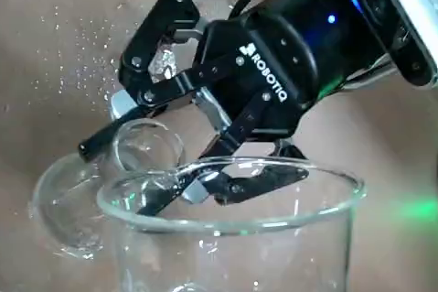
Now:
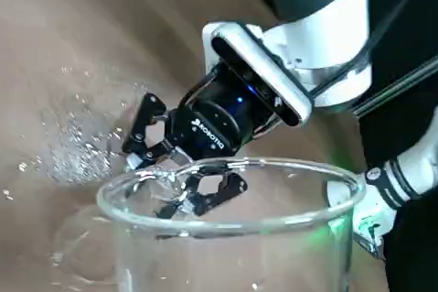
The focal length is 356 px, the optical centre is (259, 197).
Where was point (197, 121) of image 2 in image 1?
[251, 48]
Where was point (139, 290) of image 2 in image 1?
moved
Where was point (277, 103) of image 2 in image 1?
[398, 39]
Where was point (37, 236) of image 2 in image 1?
[16, 177]
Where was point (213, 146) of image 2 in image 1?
[267, 96]
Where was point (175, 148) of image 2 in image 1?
[200, 90]
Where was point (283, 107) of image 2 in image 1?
[408, 46]
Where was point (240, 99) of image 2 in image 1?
[331, 18]
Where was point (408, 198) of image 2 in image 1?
out of view
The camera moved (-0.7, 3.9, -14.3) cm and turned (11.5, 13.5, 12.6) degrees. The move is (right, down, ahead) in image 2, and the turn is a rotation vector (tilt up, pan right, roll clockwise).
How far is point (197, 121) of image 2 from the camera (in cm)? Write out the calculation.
In image 1: (251, 48)
Lens distortion: small
Without the rotation = (251, 48) rotated by (-11.5, -13.5, -12.6) degrees = (144, 136)
Disparity in x = 144 - 197 = -53 px
Pixels from centre = 144 - 259 = -115 px
Depth = (focal length * move right - pixels from centre * move ahead) / disparity = (356 * (-0.7) - (-115) * (-14.3)) / (-53) = (-249.2 - 1644.5) / (-53) = -1893.7 / (-53) = 35.7 cm
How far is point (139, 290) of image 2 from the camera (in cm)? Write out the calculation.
In image 1: it moved, so can't triangulate
Depth by eye ≈ 12.4 cm
